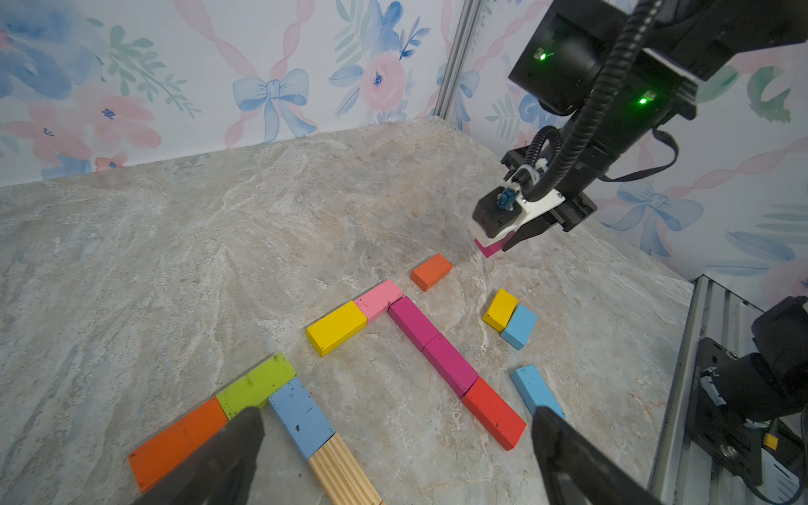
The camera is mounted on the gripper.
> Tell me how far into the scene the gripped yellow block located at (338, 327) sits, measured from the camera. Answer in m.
About 0.309 m.
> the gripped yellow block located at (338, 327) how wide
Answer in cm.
About 3.4 cm.
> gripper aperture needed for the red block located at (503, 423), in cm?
About 3.2 cm.
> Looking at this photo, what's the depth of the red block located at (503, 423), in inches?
About 11.0 in.
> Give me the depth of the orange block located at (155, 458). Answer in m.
About 0.209 m.
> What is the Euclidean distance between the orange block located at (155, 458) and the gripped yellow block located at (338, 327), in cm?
About 16.6 cm.
